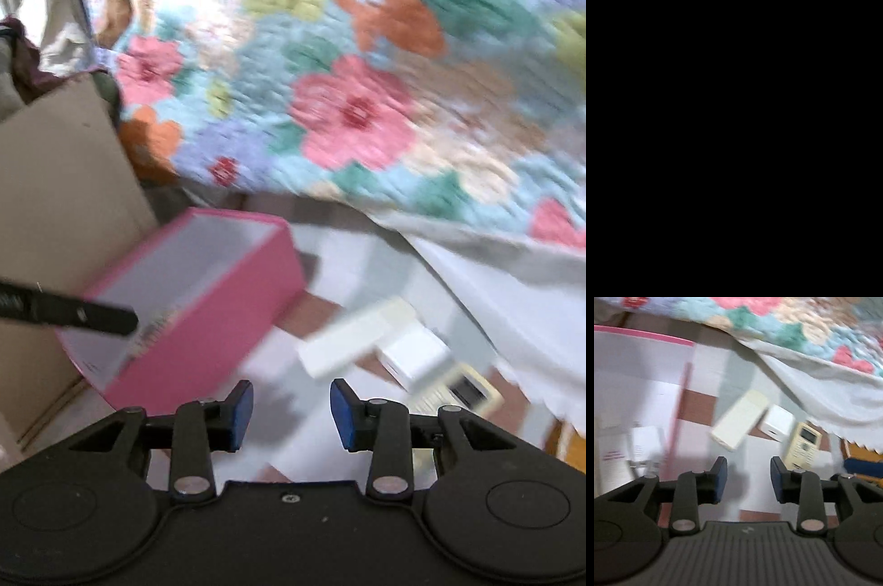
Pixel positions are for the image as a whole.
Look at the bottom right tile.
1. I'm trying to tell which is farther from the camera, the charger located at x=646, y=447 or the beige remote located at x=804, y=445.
The beige remote
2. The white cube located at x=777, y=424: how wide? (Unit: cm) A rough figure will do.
About 6cm
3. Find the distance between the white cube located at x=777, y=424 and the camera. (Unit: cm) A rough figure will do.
About 39cm
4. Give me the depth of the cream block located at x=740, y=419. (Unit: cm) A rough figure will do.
About 39cm
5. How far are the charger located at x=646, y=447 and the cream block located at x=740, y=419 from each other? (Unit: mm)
About 170mm
